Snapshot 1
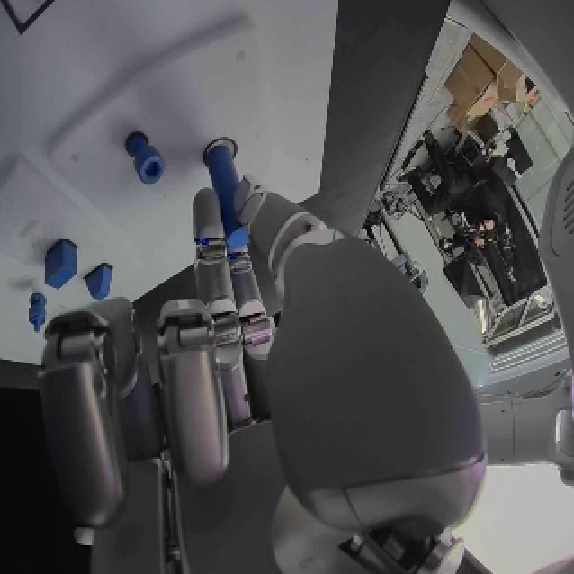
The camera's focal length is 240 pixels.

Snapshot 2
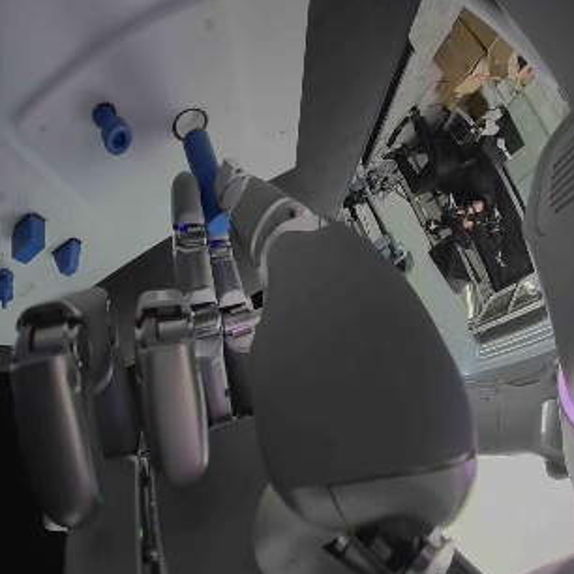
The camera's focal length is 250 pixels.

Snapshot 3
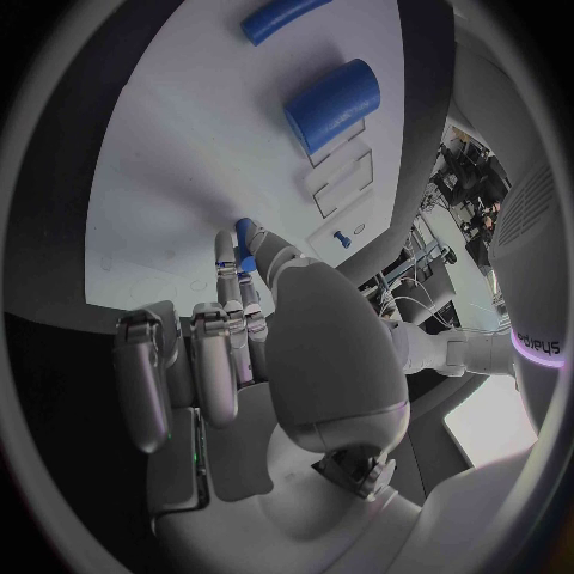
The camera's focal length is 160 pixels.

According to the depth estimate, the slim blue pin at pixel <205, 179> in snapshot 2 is 12.6 cm from the camera.
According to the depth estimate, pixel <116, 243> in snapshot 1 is 15.3 cm from the camera.
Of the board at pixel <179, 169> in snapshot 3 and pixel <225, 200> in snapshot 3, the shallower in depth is the board at pixel <179, 169> in snapshot 3.
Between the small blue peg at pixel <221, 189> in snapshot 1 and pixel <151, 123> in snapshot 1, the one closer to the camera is pixel <151, 123> in snapshot 1.
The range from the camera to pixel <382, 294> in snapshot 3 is 133.3 cm.
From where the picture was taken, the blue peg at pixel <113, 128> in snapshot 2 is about 8.5 cm away.
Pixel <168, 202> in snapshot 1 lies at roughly 15.2 cm from the camera.
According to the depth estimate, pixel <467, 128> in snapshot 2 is 189.0 cm from the camera.
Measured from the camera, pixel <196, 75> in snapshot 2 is 11.1 cm away.
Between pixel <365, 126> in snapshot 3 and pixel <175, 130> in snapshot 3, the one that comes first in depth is pixel <175, 130> in snapshot 3.
